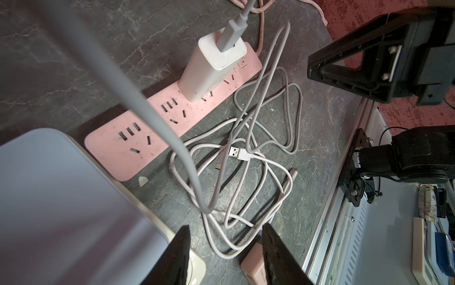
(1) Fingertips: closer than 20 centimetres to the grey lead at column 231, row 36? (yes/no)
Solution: Yes
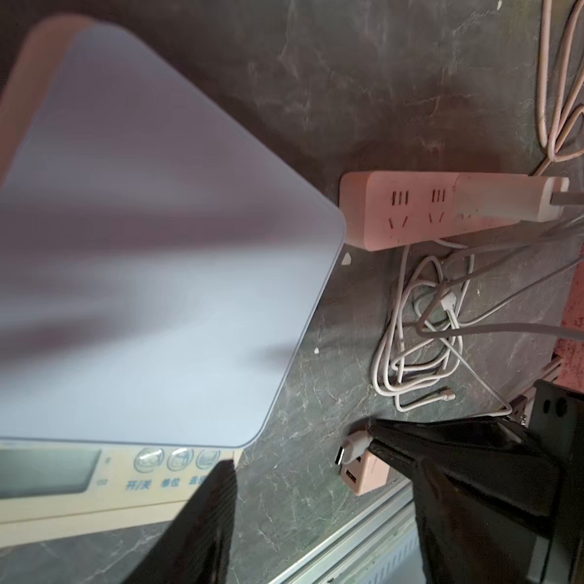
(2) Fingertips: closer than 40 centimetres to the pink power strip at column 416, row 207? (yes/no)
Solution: Yes
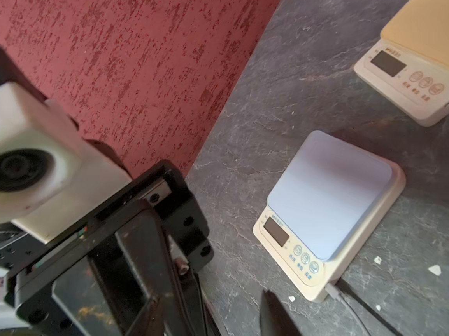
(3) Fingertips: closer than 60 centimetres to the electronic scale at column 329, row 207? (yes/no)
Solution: Yes
